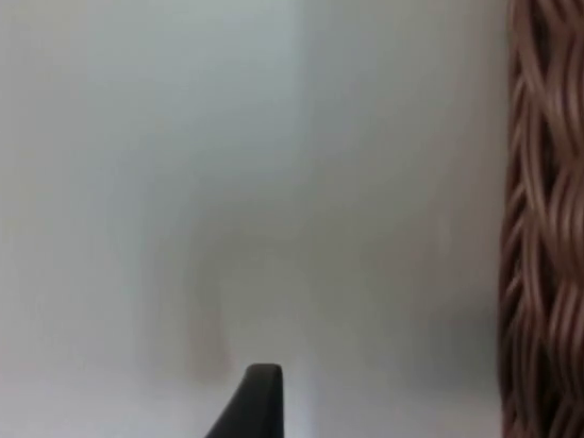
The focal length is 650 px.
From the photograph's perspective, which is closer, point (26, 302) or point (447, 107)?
point (26, 302)

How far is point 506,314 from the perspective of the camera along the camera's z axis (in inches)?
5.58

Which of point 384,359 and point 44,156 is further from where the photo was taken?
point 384,359

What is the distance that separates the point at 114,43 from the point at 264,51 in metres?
0.031

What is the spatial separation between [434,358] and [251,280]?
0.049 meters

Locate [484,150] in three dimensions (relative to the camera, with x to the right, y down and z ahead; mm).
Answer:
(45, -16, 155)

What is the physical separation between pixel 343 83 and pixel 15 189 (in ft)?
0.234

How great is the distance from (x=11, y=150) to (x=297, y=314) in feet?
0.221

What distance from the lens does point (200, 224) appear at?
137 millimetres

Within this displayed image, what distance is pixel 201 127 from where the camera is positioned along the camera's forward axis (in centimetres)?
13.7

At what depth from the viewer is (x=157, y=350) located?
136 millimetres

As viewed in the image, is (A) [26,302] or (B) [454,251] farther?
(B) [454,251]

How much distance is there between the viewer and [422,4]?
150mm

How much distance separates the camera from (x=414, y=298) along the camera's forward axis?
0.502 ft

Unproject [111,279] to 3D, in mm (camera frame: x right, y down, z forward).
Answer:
(-37, 12, 133)

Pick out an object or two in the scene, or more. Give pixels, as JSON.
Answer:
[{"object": "woven wall", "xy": [563, 229]}]

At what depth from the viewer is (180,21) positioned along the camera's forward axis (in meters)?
0.134

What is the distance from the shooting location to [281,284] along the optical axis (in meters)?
0.143
